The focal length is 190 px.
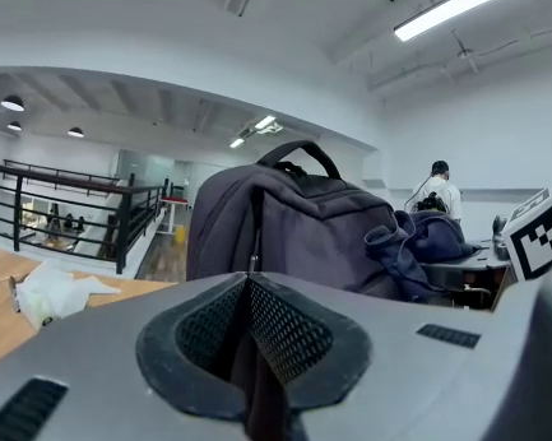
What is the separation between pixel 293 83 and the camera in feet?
7.004

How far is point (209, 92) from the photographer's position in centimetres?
169.4

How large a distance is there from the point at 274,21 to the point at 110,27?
6.961ft

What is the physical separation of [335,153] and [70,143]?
7.681m

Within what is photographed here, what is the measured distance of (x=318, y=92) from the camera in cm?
232.8

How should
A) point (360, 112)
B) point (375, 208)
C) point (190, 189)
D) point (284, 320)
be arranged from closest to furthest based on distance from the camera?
point (284, 320) < point (375, 208) < point (360, 112) < point (190, 189)

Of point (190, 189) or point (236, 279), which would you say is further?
point (190, 189)

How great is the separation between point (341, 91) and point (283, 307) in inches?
129.94

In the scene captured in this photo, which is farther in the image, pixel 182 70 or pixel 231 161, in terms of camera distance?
pixel 231 161

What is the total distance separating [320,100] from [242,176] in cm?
280.3

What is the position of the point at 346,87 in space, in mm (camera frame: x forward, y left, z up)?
(2549, -1192, 2037)

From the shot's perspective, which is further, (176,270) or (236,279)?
(176,270)

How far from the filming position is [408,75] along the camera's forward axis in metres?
2.160

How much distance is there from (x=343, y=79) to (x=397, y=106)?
3.641ft

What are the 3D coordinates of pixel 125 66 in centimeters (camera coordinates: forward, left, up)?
(120.5, 154.1, 154.0)

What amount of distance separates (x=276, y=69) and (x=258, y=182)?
2612mm

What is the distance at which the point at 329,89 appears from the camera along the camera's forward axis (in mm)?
2412

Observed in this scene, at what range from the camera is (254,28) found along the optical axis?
5.649 feet

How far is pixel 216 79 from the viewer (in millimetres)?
1687

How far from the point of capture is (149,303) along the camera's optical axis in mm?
75

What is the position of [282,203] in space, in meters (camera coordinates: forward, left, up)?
(0.202, -0.007, 0.018)

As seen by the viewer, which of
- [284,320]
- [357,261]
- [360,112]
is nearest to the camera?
[284,320]

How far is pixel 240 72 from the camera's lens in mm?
1794
